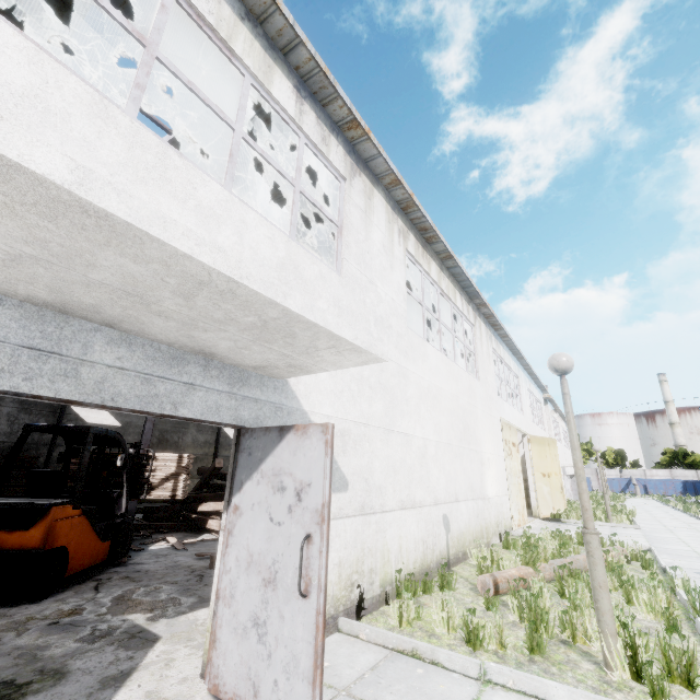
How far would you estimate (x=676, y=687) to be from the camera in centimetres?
339

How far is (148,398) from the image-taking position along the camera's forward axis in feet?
9.70

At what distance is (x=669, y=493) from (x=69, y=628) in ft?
213

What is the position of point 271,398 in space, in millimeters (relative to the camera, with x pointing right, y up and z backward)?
(-915, -569, -4094)

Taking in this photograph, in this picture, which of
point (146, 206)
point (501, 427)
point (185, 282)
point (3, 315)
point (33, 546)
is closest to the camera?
point (146, 206)

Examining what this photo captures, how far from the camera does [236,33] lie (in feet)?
15.3

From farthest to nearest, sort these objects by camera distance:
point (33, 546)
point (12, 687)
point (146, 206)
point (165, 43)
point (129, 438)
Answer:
point (129, 438) > point (165, 43) > point (33, 546) > point (12, 687) > point (146, 206)

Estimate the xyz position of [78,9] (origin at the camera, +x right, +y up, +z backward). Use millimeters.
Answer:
(-4025, 5046, -5184)

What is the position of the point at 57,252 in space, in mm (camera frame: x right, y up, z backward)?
(-1520, 509, -1818)

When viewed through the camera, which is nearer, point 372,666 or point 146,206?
point 146,206

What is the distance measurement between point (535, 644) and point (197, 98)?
24.1ft

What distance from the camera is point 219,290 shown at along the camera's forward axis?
84.9 inches

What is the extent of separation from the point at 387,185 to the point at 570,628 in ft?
26.7

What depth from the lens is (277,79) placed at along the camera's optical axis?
5227 mm

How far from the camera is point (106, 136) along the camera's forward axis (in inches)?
119

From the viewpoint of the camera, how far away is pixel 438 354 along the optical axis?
8984mm

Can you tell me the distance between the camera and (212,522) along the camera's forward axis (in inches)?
383

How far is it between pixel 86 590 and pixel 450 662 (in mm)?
5221

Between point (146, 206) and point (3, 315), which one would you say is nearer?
point (146, 206)

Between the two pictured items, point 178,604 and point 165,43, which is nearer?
point 178,604

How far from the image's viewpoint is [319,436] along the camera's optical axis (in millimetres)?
3039

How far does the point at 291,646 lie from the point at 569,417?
3.93 m

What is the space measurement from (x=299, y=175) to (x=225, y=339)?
140 inches
